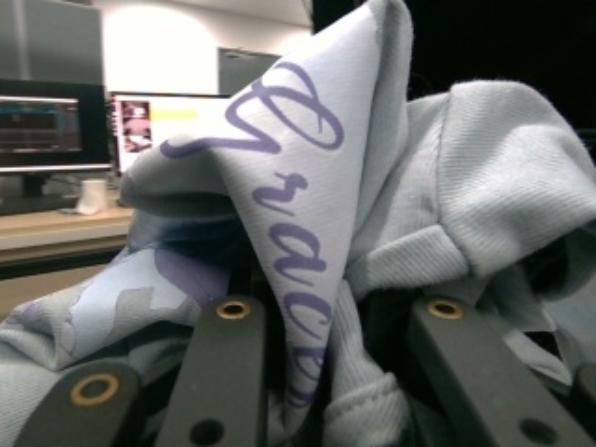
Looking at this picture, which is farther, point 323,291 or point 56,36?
point 56,36

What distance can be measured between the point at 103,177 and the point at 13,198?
13.72 inches

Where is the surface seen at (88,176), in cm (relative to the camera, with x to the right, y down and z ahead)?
(-84.0, -19.1, 156.5)

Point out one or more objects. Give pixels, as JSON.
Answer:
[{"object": "sweatshirt", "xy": [399, 215]}]

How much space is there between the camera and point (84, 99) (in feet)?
4.983

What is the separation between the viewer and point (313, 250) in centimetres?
7.7

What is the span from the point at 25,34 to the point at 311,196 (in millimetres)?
1944

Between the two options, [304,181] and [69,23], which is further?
[69,23]

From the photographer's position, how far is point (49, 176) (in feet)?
4.948

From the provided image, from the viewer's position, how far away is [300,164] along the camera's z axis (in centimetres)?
7.7

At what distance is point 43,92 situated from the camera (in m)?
1.443

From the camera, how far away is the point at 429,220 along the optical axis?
0.085 metres

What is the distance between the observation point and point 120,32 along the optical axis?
5.785ft

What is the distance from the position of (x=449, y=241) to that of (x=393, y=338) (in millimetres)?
22

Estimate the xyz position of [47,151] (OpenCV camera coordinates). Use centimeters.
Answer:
(-95.4, -27.3, 147.3)

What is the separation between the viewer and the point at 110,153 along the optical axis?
5.194ft

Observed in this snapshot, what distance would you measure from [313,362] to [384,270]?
0.91 inches
